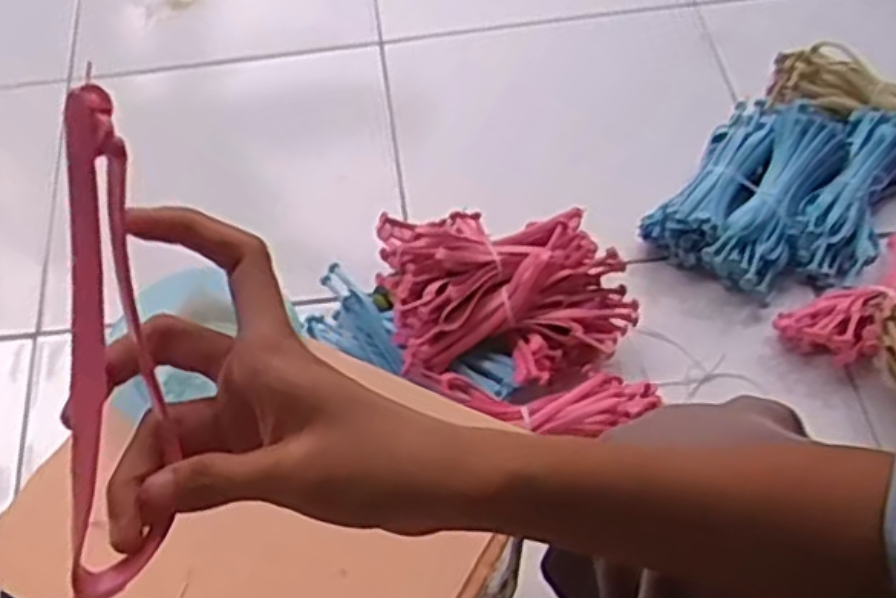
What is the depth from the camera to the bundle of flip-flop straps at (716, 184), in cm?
95.0
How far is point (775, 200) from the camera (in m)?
0.89
